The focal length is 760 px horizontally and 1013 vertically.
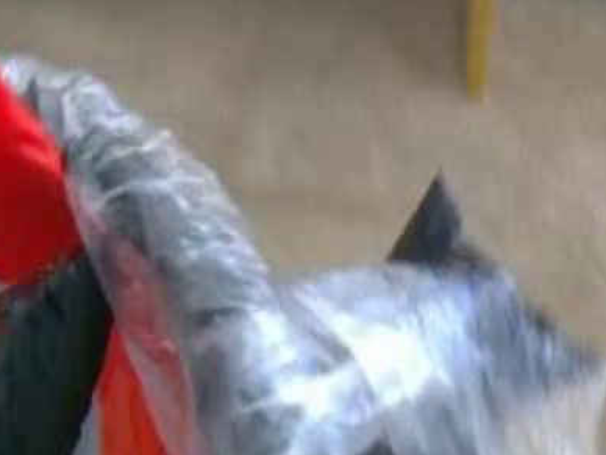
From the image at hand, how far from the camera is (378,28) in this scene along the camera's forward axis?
135.6cm

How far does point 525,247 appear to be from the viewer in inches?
36.17

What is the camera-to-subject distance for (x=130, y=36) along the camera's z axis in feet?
4.318

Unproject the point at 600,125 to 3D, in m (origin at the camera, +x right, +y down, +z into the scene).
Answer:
(0.454, -0.116, 1.124)

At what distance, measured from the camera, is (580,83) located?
1.222 m

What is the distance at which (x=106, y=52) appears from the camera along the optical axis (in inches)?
50.24

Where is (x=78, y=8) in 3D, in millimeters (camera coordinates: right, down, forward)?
(-386, -286, 1395)

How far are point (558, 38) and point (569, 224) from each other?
49.0cm

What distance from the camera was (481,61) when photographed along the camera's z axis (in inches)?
46.22

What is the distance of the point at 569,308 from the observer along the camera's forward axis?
0.837 metres

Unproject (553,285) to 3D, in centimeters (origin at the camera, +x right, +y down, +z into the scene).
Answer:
(29.3, 5.1, 86.5)

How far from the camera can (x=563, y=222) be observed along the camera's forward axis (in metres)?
0.950

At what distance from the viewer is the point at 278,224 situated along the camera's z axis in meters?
0.949
